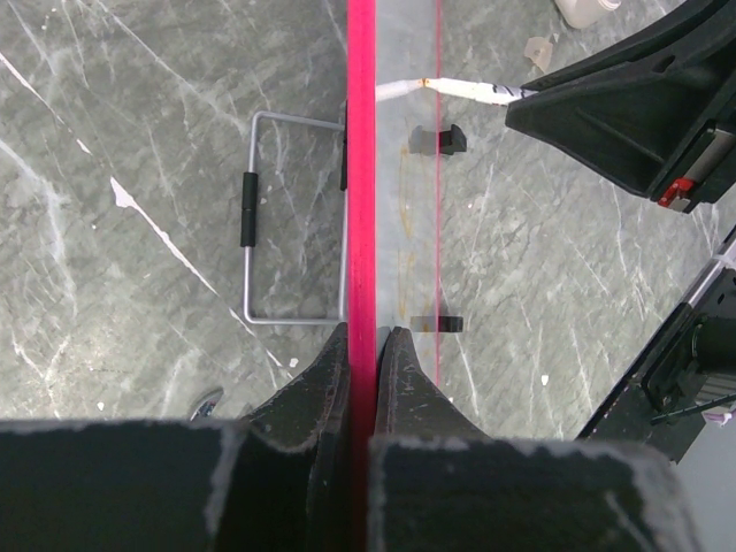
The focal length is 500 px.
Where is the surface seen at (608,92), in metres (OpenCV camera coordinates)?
(0.107, -0.082, 0.214)

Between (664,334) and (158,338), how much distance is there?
507 mm

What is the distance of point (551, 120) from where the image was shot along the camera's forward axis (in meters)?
0.240

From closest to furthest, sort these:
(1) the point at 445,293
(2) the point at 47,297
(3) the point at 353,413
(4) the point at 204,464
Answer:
1. (4) the point at 204,464
2. (3) the point at 353,413
3. (2) the point at 47,297
4. (1) the point at 445,293

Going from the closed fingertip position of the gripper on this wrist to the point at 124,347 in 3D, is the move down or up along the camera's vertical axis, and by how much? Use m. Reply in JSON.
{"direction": "down", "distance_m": 0.029}

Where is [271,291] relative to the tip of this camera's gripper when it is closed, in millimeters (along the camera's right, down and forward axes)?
(-72, -7, 221)

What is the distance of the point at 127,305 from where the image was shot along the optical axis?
33.4 cm

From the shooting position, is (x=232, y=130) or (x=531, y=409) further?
(x=531, y=409)

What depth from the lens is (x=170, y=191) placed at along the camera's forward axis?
13.59 inches

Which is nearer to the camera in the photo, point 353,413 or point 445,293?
point 353,413

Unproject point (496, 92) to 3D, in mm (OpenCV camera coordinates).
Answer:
(66, -94, 252)

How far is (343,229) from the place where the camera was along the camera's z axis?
1.283 ft

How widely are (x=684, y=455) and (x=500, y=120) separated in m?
0.429

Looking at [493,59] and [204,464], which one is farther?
[493,59]

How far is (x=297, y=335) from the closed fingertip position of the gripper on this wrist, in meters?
0.236

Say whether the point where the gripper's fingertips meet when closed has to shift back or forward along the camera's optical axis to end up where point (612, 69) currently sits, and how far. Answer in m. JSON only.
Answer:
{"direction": "forward", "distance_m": 0.067}

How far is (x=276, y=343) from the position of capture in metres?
0.371

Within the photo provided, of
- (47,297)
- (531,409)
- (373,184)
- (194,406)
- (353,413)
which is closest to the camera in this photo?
(353,413)

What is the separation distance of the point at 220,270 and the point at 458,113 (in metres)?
0.243

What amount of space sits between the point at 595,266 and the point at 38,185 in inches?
18.57

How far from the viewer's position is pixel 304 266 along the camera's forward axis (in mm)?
379

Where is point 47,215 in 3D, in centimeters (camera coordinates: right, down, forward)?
(-19.9, -3.8, 31.8)

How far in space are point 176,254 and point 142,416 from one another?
111 mm

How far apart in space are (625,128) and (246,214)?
24.7cm

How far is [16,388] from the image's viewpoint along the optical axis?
1.021 feet

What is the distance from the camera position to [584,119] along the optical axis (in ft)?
0.753

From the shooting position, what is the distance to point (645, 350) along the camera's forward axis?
0.525 meters
